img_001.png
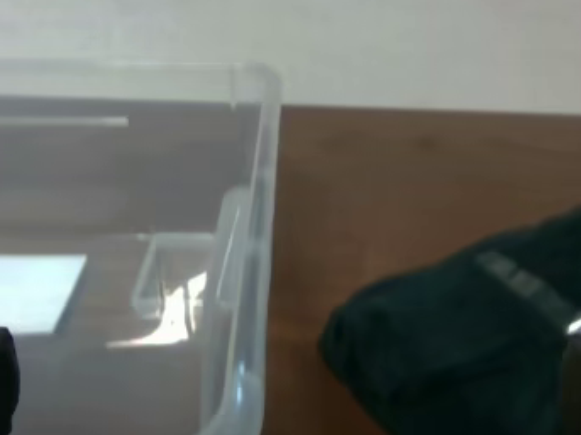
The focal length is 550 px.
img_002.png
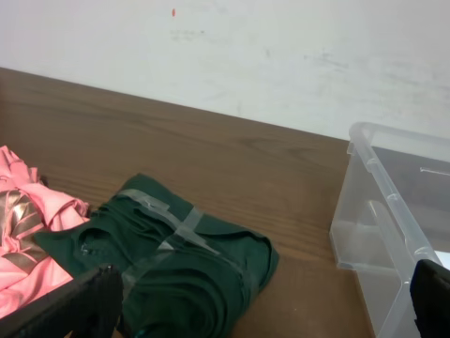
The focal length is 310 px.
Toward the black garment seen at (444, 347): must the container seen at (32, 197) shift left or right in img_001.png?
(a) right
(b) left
a
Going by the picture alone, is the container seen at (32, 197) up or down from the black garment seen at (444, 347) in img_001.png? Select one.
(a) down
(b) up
b
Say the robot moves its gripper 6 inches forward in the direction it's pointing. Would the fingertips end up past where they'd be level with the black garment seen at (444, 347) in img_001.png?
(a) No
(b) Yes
b
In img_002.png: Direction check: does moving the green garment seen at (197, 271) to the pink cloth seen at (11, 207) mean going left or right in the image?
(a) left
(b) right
a
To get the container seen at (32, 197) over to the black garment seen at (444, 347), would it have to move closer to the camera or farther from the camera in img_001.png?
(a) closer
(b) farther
a
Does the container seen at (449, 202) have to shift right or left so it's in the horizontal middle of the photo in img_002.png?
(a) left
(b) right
a
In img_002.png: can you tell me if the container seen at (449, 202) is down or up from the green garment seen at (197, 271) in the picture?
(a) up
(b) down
a
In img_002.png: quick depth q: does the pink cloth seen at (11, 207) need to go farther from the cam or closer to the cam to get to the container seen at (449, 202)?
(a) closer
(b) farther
b
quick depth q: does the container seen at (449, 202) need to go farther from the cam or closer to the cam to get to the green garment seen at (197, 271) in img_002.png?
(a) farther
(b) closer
b
